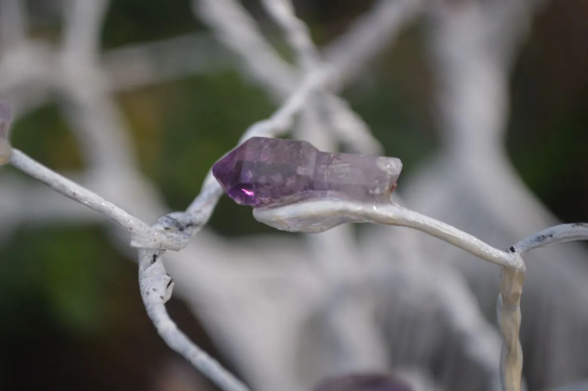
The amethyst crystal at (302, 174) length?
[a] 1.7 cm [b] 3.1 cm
b

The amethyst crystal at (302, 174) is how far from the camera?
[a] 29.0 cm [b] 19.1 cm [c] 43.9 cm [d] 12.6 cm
d

